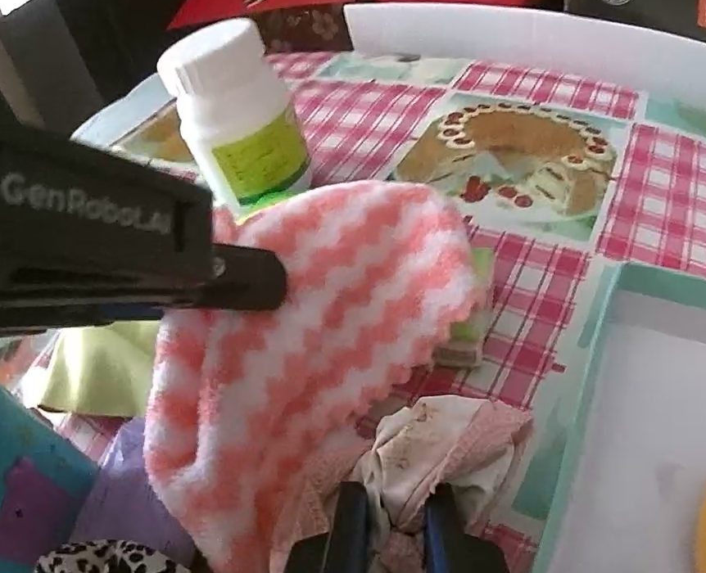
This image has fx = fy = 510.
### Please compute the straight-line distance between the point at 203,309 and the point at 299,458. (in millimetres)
Roughly 51 millimeters.

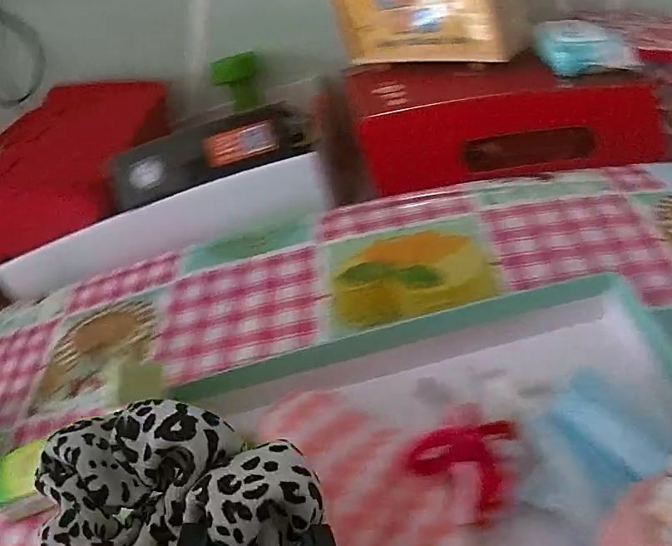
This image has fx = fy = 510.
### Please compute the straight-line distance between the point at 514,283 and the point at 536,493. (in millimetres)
Roughly 158 millimeters.

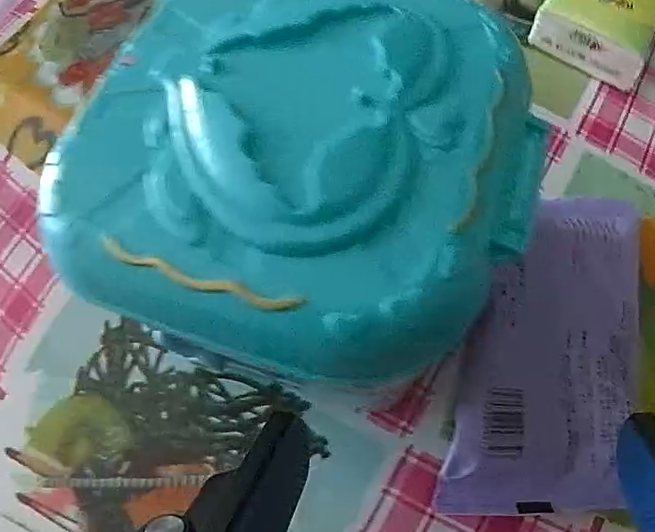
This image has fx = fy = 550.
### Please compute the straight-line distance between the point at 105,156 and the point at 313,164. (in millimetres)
Roughly 37 millimeters.

